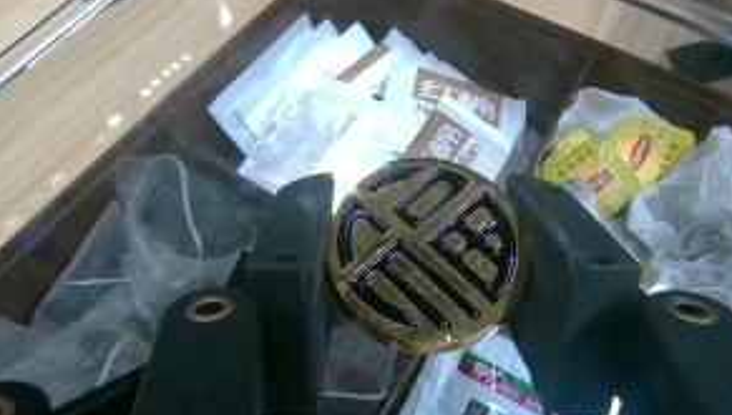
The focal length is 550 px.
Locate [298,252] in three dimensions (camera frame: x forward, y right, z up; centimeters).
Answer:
(7.9, -1.0, -0.7)

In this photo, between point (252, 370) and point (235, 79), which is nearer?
point (252, 370)

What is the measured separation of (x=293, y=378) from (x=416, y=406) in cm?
10.5

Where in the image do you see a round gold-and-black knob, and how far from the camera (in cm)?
(426, 252), 9.3 cm

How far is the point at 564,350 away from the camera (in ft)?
0.25

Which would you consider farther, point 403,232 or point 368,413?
point 368,413

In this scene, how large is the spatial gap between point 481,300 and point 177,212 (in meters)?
0.14

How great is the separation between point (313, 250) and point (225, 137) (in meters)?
0.16

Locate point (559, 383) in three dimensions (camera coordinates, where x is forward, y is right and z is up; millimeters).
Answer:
(78, 28, -25)

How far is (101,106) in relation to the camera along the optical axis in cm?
28.6

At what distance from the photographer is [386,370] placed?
0.16 m

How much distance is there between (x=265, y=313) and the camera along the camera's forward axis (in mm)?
76

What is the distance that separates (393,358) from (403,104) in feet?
0.40

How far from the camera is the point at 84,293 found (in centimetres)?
18.4

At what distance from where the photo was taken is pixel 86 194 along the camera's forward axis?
0.609 ft

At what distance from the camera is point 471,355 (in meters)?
0.17

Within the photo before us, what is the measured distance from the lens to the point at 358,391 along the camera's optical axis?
158mm

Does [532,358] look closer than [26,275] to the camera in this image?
Yes
